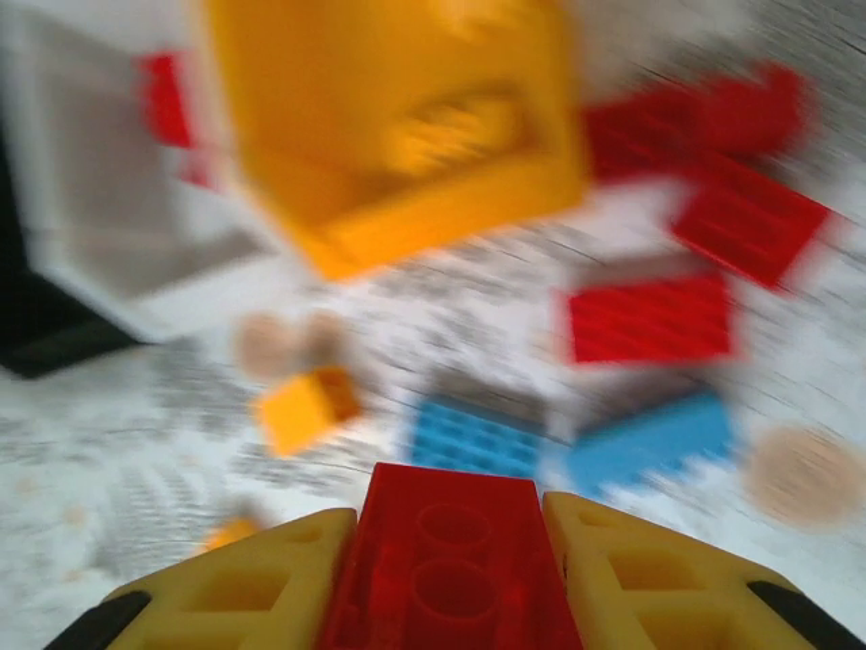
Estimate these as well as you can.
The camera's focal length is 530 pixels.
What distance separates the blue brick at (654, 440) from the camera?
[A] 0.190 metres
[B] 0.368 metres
A
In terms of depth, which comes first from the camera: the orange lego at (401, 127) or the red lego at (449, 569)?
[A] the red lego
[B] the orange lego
A
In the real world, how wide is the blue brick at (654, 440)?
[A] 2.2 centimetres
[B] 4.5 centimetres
A
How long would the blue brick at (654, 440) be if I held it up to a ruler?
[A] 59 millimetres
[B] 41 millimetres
A
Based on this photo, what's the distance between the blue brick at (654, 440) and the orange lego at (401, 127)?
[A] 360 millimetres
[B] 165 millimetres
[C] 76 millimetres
B
